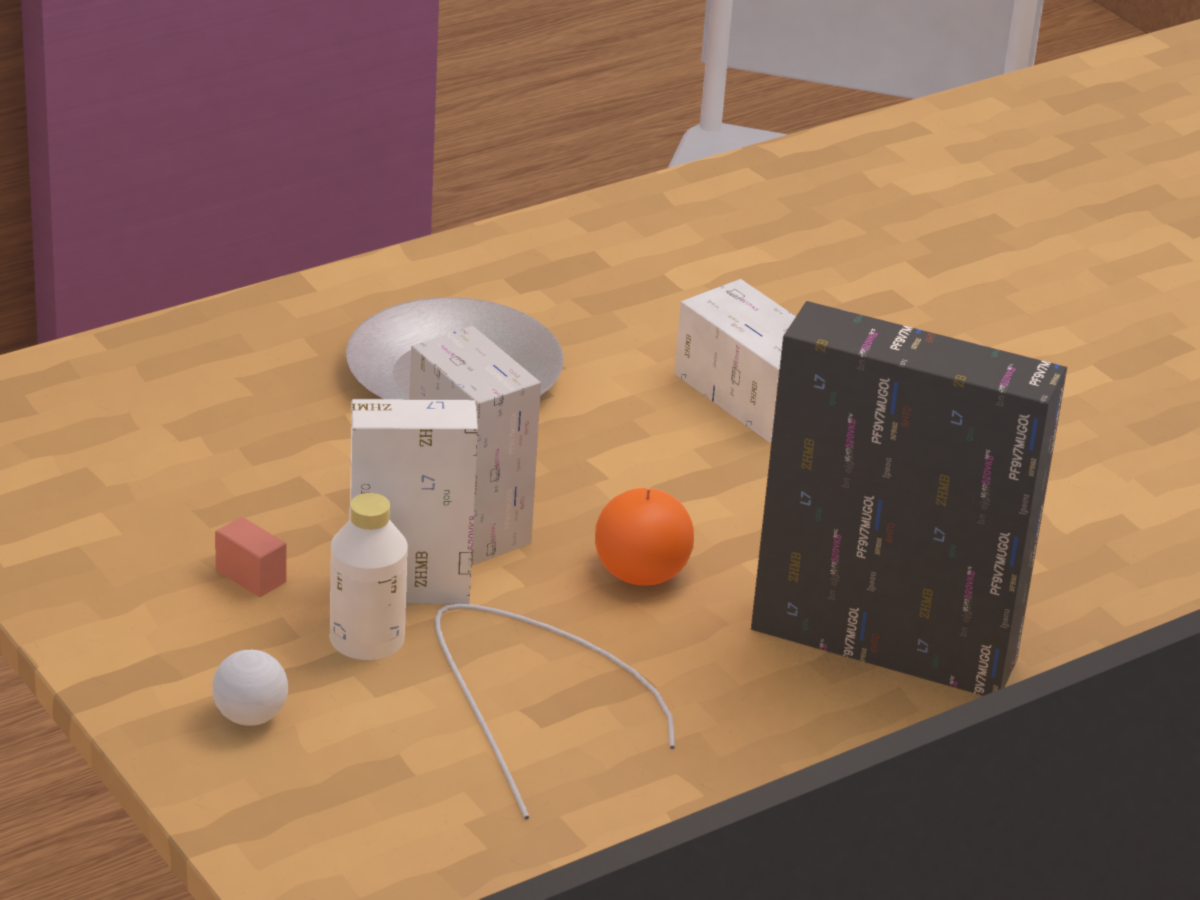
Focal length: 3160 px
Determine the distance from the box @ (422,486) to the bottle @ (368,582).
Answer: 0.09m
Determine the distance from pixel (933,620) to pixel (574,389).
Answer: 0.48m
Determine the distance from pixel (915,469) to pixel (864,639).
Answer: 0.17m
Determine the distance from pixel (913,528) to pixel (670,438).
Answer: 0.38m
